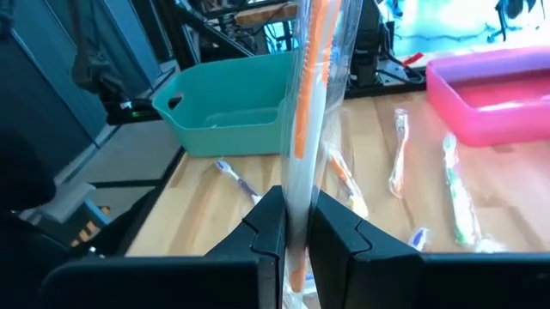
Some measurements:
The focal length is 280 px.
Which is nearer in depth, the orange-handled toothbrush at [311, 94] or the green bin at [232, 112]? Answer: The orange-handled toothbrush.
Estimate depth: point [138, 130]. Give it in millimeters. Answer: Its depth is about 2595 mm.
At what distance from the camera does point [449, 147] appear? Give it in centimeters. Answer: It's roughly 41.0 cm from the lens.
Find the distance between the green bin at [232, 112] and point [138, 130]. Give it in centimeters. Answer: The distance is about 229.4 cm.
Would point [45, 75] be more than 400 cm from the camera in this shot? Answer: Nope.
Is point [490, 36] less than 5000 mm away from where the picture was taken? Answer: Yep.
